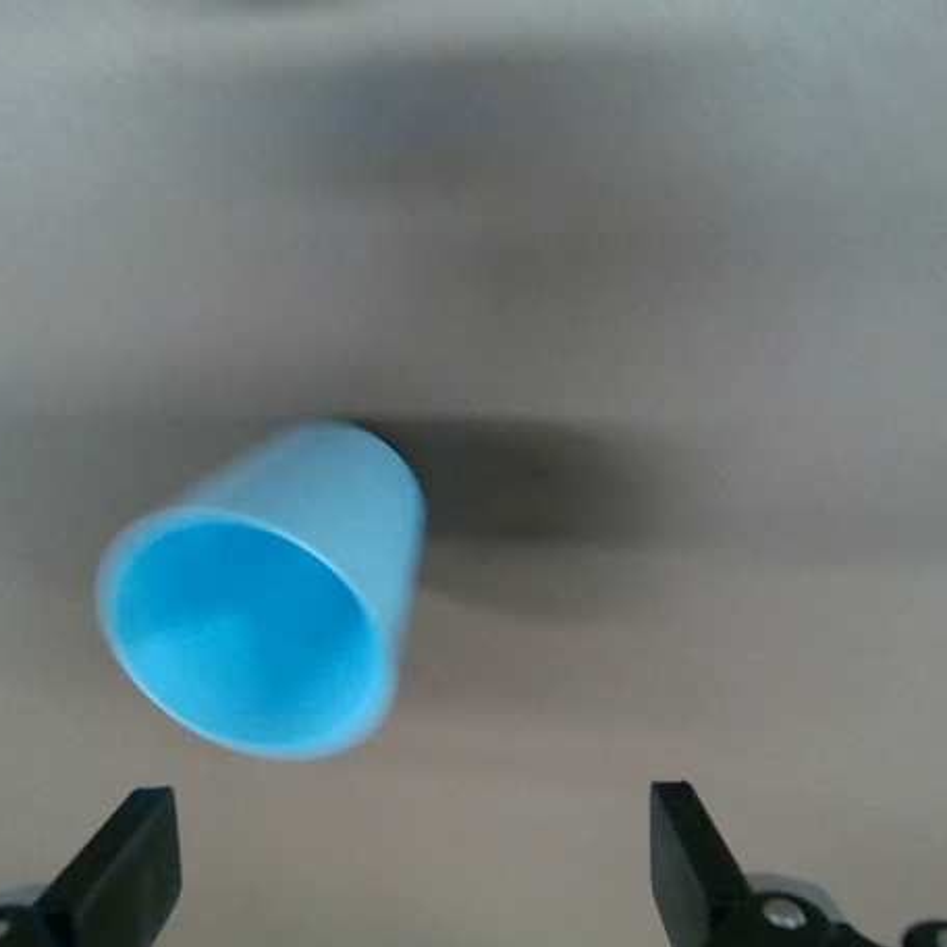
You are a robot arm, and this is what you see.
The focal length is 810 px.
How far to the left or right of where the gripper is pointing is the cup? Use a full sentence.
The horizontal offset in the image from the tool tip to the cup is 5.8 cm to the left.
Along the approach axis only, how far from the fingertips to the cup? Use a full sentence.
Along the tool axis, the cup sits beyond the tool tip by 9.8 cm.
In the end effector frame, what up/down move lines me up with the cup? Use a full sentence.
In the gripper frame, the vertical correction needed to align with the cup is 1.7 cm up.
